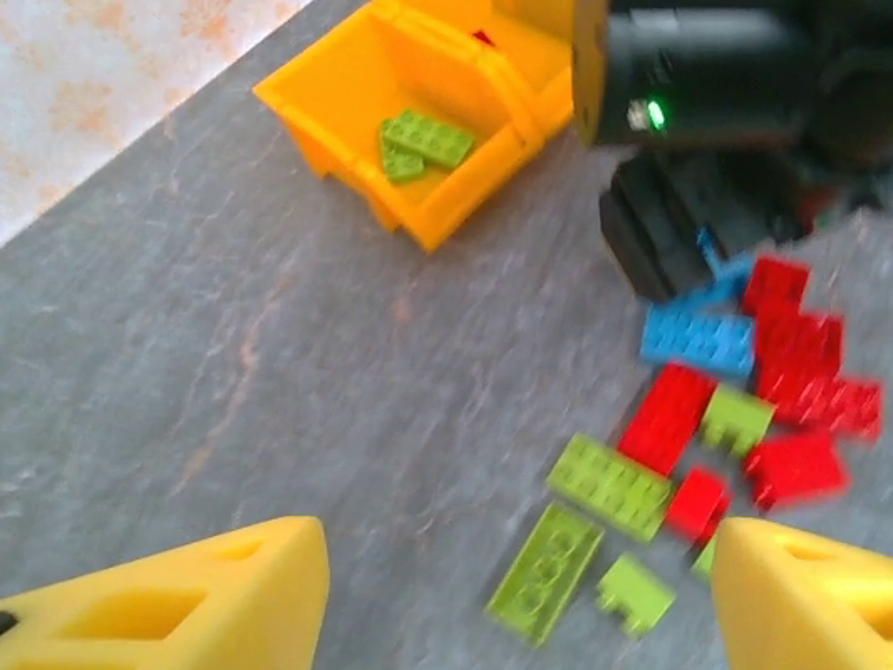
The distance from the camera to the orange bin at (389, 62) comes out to 0.541 m.
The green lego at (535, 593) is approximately 0.033 m in width.
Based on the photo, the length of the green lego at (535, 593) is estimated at 0.066 m.
